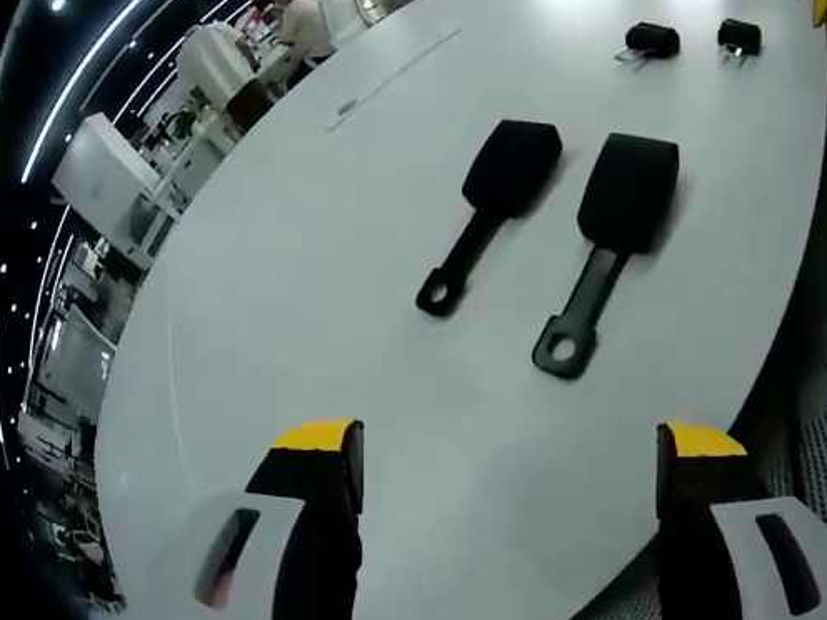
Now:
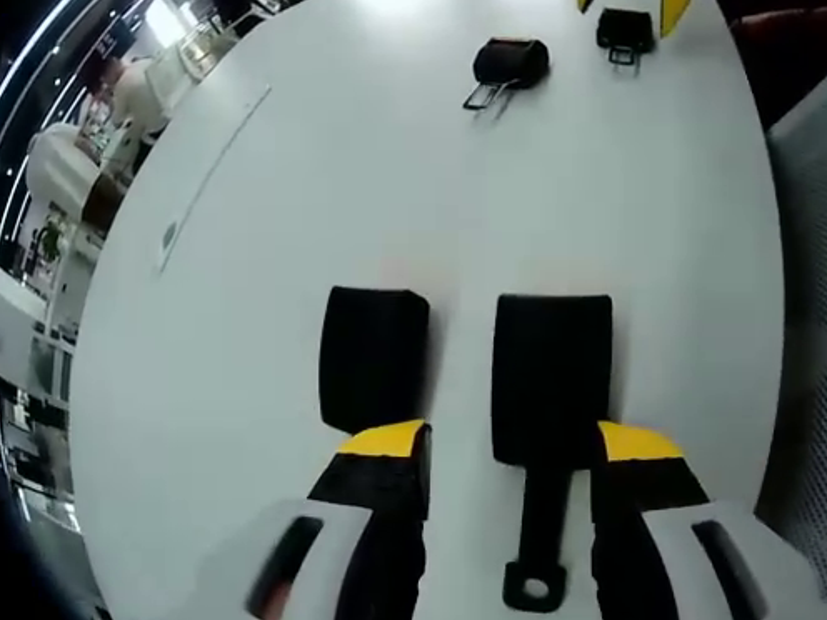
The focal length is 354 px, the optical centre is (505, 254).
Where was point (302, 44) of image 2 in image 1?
[490, 4]
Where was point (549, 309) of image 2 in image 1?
[640, 149]
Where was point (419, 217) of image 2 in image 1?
[568, 112]
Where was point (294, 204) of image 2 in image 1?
[474, 96]
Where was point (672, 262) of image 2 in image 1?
[733, 167]
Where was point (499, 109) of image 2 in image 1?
[638, 65]
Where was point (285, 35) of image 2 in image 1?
out of view
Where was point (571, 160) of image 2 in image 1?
[679, 101]
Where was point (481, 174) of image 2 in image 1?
[616, 97]
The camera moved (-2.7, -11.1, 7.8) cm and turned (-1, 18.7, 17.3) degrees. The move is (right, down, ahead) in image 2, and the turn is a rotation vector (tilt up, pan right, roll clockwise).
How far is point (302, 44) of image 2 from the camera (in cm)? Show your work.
Same point in image 1: (490, 4)
Lens distortion: too large to triangulate
Depth by eye ≈ 44.3 cm
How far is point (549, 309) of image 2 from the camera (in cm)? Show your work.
Same point in image 1: (640, 149)
Lens distortion: too large to triangulate
Depth by eye ≈ 15.2 cm
